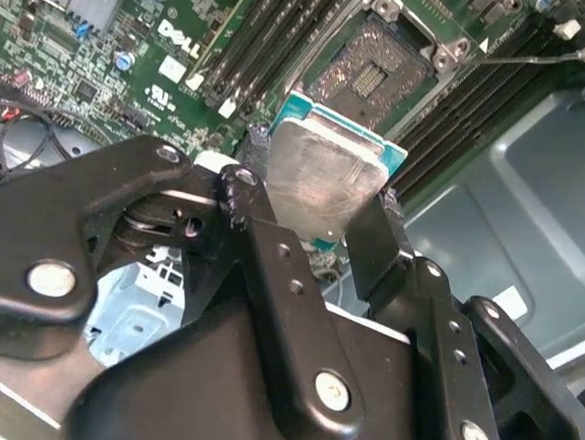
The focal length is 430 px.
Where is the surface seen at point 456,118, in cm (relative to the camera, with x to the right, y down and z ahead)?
(10.1, -6.3, 26.3)

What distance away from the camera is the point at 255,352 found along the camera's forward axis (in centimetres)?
7.0

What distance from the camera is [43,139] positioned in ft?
0.907

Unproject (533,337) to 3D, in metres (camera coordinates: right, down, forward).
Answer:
(0.105, 0.051, 0.187)

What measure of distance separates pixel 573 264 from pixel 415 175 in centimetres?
11.7

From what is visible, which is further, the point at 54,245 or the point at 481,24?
the point at 481,24

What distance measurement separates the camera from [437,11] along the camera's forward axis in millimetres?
228

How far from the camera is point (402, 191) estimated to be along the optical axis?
11.68 inches

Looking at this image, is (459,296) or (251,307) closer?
(251,307)

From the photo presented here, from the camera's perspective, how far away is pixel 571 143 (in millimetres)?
231

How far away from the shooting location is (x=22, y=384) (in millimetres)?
55

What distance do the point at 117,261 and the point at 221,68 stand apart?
0.578 ft

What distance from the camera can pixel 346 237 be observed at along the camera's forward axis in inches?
6.14

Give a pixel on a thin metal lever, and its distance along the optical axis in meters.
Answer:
(545, 59), 0.239 meters

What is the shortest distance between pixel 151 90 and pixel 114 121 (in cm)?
3.5

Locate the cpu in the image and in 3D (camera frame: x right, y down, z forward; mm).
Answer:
(324, 172), at (11, -16, 143)

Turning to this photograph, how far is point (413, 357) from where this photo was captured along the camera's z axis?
8.9 cm

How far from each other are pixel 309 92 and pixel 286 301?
0.201 meters

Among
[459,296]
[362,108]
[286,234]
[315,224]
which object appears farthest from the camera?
[362,108]
